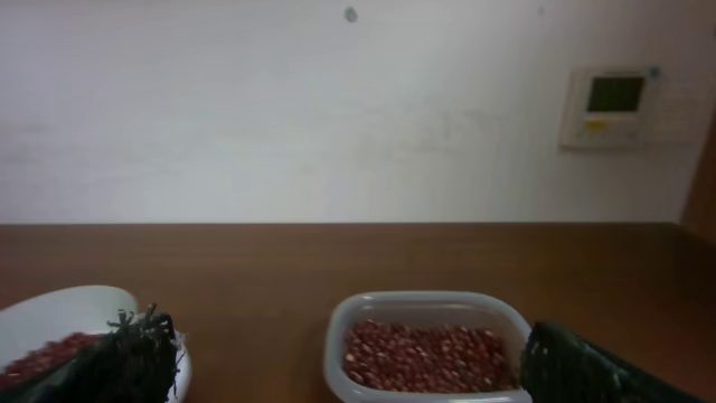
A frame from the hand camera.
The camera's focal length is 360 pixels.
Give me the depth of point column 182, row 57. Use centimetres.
55.9 centimetres
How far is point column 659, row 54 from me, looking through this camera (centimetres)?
55.3 centimetres
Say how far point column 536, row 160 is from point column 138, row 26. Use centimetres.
67.1 centimetres
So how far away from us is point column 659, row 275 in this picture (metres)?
0.495 metres
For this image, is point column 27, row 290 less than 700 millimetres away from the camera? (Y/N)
Y
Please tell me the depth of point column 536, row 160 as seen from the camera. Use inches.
24.3 inches
